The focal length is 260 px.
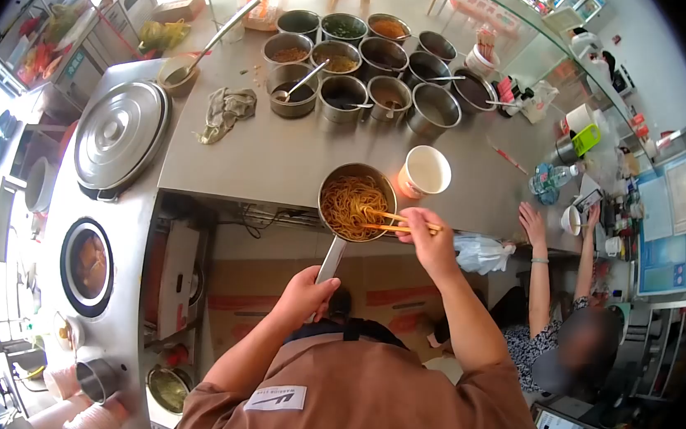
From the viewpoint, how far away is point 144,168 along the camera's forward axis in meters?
0.588

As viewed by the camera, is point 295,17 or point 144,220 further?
point 295,17

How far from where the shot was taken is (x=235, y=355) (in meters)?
0.340

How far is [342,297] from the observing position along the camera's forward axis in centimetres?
123.2

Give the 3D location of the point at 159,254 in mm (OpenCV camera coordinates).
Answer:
(-703, 149, 787)

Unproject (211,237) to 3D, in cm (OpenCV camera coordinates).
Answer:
(-70.4, 12.1, 123.7)

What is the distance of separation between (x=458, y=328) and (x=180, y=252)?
0.944 m

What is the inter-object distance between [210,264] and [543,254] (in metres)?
1.532

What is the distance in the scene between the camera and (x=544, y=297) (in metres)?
0.620

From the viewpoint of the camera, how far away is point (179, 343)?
105.1 cm

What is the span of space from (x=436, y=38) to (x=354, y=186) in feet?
2.215

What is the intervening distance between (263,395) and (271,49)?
34.35 inches

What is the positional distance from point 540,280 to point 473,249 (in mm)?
281

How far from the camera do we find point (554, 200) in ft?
2.398

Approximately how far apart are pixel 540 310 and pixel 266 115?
1.086m

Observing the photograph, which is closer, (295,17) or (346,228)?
(346,228)

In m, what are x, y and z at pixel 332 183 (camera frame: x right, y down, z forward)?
(-0.022, -0.069, 0.563)

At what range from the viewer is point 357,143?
80.6cm

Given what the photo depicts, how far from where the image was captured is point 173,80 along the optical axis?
0.638 meters

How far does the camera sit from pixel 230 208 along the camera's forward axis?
1106 mm
